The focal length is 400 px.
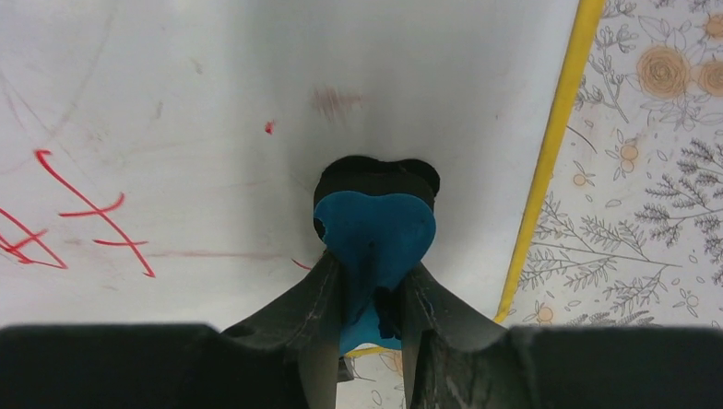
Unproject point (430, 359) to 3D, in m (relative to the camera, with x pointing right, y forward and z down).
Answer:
(0.012, 0.071, 0.028)

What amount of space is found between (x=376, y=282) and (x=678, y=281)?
0.27 meters

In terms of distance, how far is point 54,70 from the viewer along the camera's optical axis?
9.9 cm

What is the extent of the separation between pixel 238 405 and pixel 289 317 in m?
0.04

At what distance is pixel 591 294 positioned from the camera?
27.0 centimetres

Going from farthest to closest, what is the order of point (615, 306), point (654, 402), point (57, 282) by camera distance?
point (615, 306), point (57, 282), point (654, 402)

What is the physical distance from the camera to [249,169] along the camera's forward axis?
0.13 meters

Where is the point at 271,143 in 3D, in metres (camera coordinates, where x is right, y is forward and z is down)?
(-0.027, 0.123, -0.019)

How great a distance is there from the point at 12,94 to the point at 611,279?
32.1 cm

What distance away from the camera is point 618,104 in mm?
280

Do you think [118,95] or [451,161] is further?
[451,161]

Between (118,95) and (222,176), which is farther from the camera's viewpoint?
(222,176)

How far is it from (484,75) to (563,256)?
0.682ft

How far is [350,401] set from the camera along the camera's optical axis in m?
0.26

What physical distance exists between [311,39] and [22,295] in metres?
0.15

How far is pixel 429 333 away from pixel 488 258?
0.341 feet

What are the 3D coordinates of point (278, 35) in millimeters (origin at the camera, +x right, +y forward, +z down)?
(-21, 101, -42)

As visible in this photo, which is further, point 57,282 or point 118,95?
point 57,282

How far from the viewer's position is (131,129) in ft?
0.36

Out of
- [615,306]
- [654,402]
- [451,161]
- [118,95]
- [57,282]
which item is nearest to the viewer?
[654,402]

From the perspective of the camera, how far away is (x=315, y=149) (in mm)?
125

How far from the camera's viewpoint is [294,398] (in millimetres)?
62

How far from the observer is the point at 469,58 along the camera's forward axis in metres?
0.10
